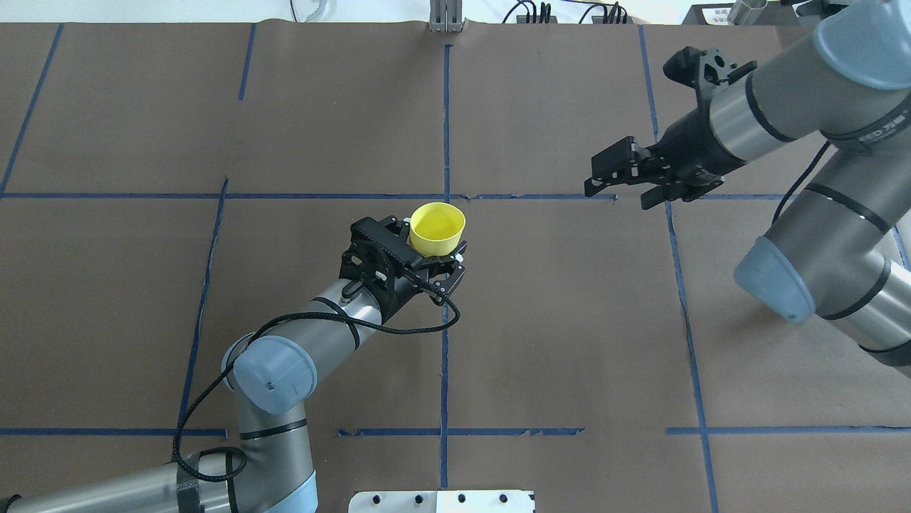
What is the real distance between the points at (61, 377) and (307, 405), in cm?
38.8
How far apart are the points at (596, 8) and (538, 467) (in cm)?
98.2
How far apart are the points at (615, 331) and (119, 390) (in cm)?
78.7
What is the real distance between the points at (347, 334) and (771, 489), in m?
0.665
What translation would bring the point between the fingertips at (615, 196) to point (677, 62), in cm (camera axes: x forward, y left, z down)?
-12.4, -2.4, -12.5
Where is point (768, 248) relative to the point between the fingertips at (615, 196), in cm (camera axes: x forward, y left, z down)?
-18.8, -7.9, 7.0
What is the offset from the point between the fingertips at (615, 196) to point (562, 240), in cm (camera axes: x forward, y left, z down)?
22.4, 2.2, 5.0
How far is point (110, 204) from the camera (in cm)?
88.7
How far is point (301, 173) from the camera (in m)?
0.912
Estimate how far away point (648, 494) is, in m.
0.730
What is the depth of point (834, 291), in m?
0.434
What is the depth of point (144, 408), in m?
0.763
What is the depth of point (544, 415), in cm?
76.4
